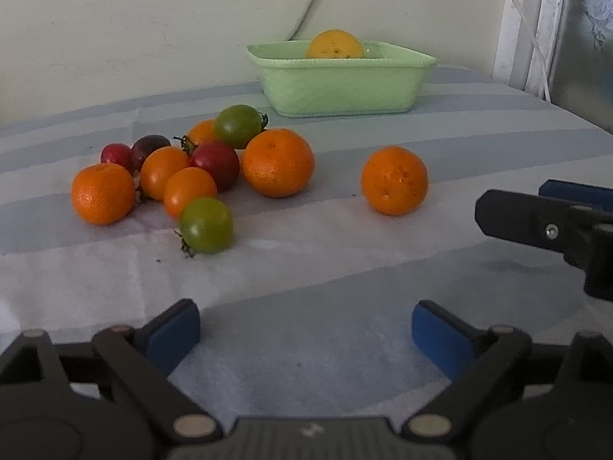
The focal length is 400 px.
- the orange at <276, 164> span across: 0.040 metres
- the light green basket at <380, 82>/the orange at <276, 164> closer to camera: the orange
